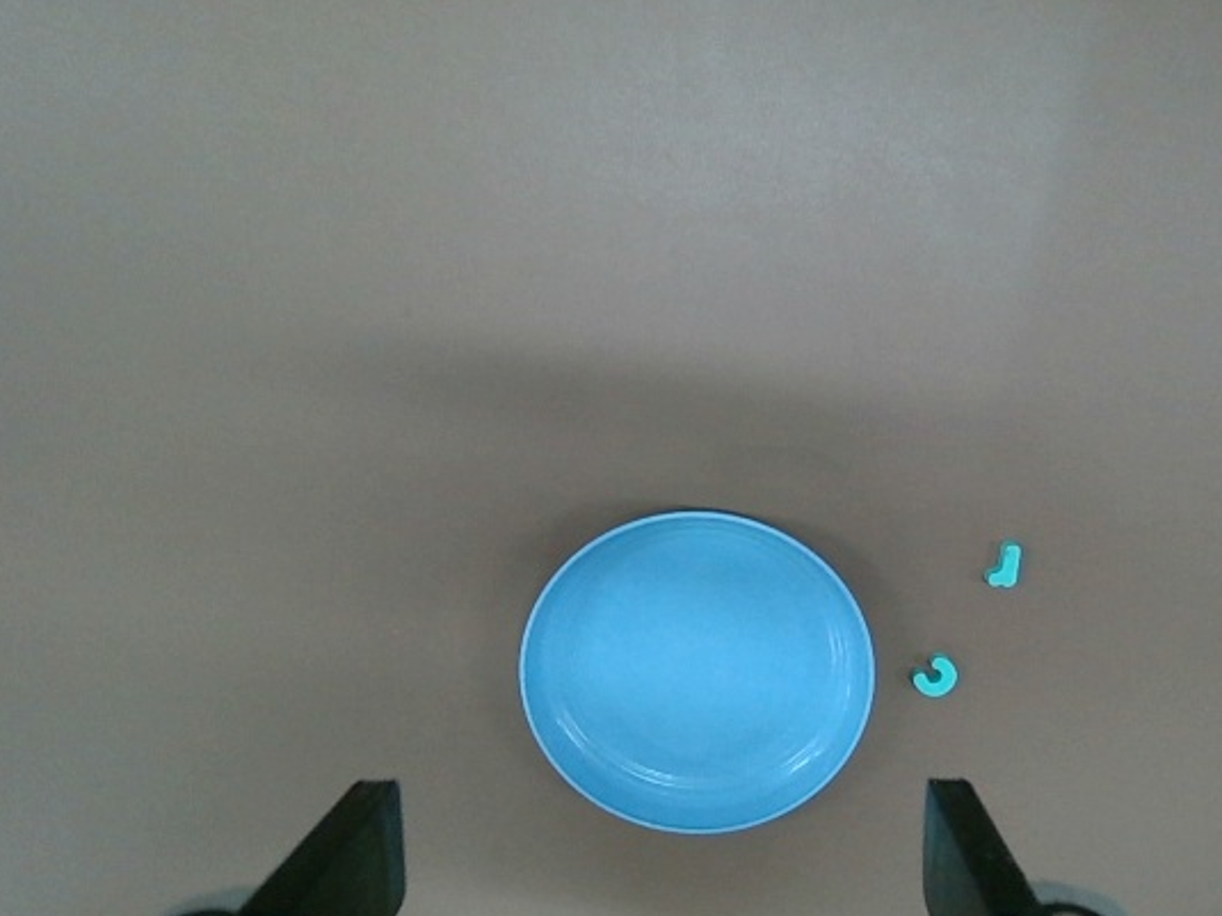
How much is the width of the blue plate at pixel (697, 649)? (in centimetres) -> 19.7 cm
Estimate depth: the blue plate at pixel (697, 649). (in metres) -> 0.511 m
